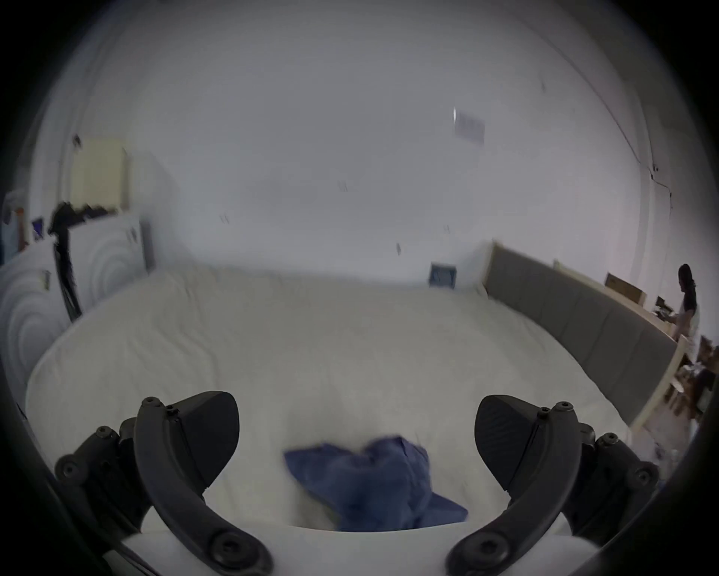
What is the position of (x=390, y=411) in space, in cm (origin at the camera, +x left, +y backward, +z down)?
(-6.5, -40.8, 26.1)

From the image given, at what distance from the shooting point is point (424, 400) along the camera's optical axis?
17.36 inches

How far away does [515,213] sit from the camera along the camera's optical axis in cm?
114.2

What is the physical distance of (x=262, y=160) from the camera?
35.47 inches

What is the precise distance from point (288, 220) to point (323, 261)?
290 millimetres

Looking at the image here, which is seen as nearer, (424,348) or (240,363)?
(240,363)

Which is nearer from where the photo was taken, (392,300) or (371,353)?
(371,353)

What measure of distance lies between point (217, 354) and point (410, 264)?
104.8 centimetres

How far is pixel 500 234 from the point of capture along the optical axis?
1188mm

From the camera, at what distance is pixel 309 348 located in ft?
1.857

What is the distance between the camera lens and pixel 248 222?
3.329 feet

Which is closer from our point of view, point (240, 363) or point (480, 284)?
point (240, 363)

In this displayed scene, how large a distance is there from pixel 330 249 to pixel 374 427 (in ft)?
3.017

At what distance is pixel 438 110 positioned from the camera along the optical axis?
870 millimetres

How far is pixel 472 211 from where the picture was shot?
1120 mm

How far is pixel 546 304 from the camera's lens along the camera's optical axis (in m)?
0.699

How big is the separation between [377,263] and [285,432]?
38.62 inches

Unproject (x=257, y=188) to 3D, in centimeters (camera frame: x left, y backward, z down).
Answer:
(53.4, -95.5, -52.7)

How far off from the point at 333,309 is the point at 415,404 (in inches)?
18.45

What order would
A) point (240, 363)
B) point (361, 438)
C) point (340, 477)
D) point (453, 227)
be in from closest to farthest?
1. point (340, 477)
2. point (361, 438)
3. point (240, 363)
4. point (453, 227)

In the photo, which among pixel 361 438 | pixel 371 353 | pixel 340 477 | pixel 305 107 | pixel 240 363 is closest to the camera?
pixel 340 477

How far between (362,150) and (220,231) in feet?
2.911

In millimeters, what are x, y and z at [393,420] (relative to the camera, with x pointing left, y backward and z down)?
(-71, -386, 272)
